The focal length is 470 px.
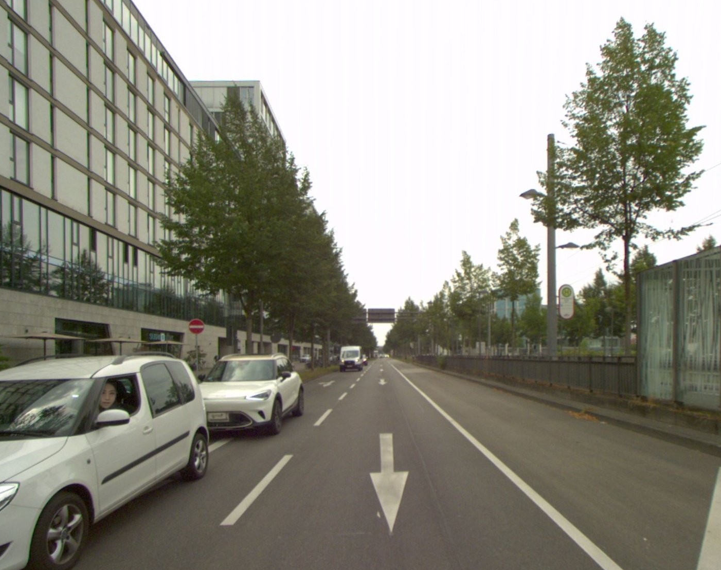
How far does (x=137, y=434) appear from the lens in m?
4.52

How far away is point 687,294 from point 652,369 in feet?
5.78

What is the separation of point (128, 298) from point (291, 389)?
99.6ft

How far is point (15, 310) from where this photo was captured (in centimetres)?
2513

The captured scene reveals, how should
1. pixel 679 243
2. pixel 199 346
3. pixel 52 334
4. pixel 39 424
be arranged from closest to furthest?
pixel 39 424, pixel 679 243, pixel 52 334, pixel 199 346

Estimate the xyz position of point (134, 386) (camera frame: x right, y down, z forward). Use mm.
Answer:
(-2387, 1089, 4984)

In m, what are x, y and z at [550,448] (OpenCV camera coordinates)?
(3.19, 2.72, 7.39)

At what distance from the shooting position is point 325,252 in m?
20.8

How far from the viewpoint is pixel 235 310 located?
6592 cm

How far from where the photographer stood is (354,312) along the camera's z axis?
41.3 meters

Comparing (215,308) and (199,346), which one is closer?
(199,346)

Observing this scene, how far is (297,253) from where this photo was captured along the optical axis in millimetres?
21317

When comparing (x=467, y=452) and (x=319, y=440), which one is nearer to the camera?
(x=467, y=452)

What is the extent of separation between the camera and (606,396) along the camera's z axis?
10558 millimetres

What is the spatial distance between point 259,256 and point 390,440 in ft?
39.9

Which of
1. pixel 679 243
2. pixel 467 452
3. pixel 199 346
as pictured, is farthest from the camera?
pixel 199 346

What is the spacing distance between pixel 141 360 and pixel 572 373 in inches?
1231

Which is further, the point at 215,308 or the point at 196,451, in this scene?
the point at 215,308

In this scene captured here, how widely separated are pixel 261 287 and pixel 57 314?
16.5m

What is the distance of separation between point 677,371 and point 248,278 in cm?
1480

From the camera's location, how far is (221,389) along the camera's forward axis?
9.34m

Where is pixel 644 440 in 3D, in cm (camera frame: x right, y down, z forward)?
(496, 268, 761)

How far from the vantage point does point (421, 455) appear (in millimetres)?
7239
